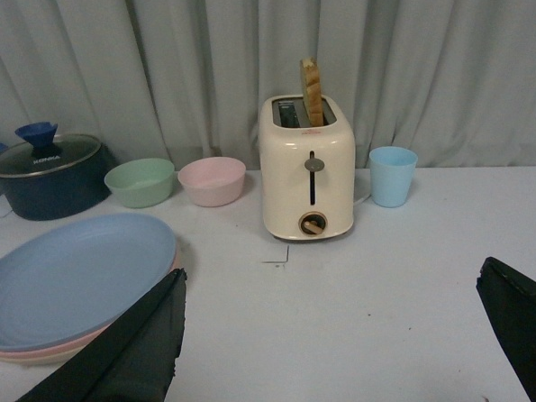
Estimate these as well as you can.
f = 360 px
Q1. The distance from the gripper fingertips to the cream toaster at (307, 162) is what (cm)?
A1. 34.2

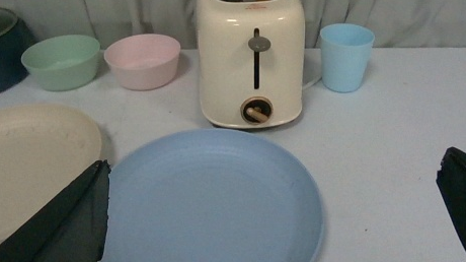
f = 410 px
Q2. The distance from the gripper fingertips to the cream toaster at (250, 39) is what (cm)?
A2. 35.5

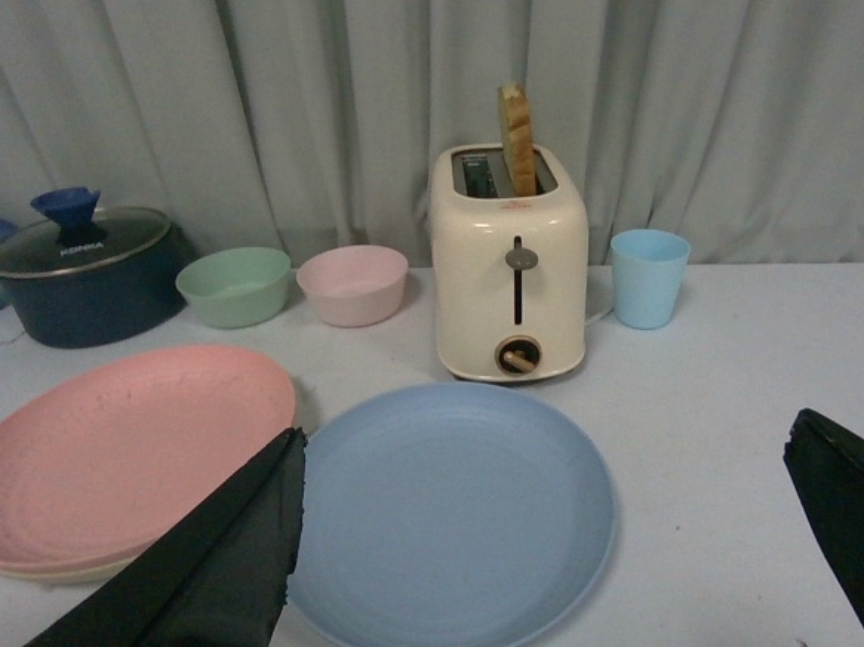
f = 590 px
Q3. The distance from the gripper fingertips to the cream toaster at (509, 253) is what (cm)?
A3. 34.7

